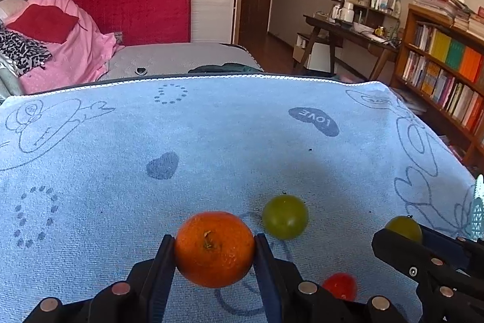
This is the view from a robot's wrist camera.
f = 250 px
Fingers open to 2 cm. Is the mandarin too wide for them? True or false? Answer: true
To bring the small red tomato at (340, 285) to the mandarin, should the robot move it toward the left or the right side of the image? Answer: left
